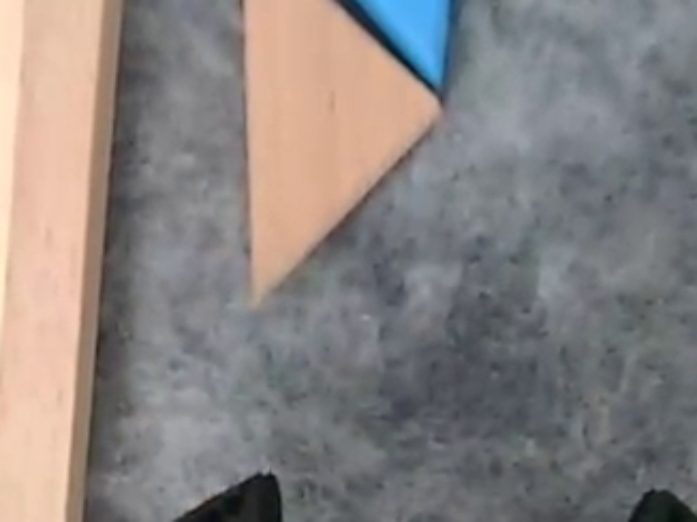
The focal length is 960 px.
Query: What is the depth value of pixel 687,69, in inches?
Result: About 5.2 inches from the camera.
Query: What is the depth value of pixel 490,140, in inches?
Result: About 5.2 inches from the camera.
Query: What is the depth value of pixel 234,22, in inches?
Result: About 5.2 inches from the camera.
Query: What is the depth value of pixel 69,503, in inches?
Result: About 4.8 inches from the camera.
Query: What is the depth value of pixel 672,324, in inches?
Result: About 5.2 inches from the camera.
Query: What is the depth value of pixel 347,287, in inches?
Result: About 5.2 inches from the camera.
